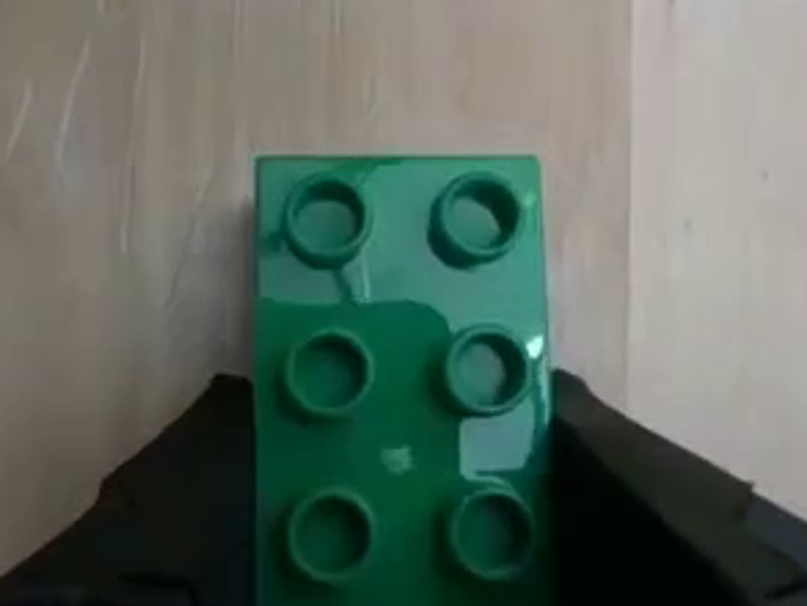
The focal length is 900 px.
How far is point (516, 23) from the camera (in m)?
0.110
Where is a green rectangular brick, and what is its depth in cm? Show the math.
Location: (406, 568)
Edges: (258, 459), (547, 457)
Span in the image = √((547 − 258)² + (459 − 457)²) = 289 px
Actual span ≈ 2.7 cm
Distance = focal length × actual span ÷ span in the image = 900 × 2.7 ÷ 289 = 8.4 cm
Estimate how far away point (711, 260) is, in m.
0.110
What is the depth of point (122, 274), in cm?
10.1
